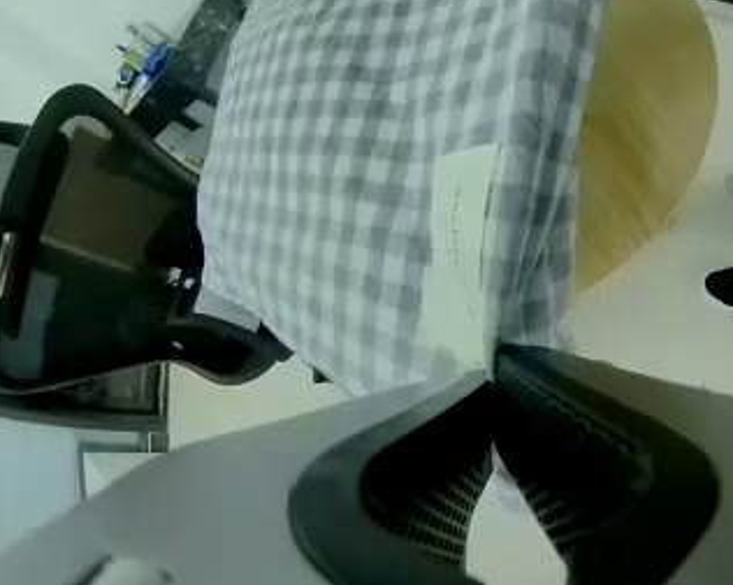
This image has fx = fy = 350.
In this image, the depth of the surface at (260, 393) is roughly 1.595 m.
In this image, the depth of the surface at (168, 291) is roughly 0.770 m.
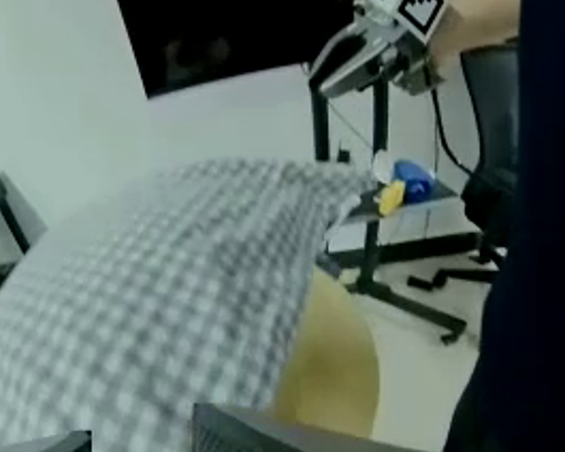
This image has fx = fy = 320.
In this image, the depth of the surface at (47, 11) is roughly 0.864 m.
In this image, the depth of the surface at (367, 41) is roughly 0.410 m.
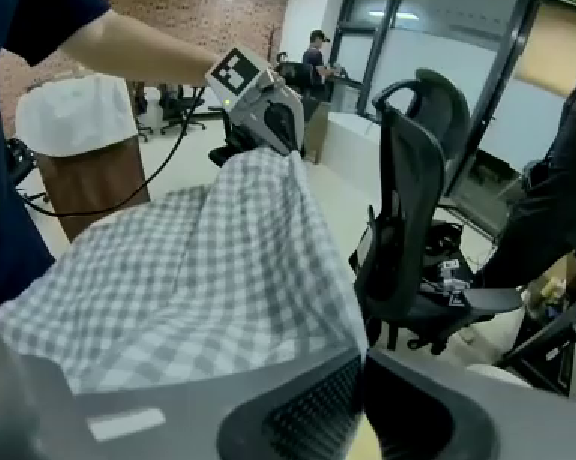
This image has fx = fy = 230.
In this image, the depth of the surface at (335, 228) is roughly 1.827 m.
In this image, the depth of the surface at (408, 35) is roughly 1.974 m.
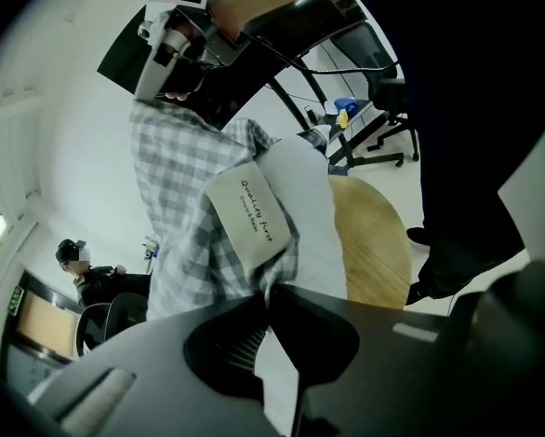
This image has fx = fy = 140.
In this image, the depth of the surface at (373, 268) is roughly 0.233 m.
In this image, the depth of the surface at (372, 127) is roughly 1.117 m.
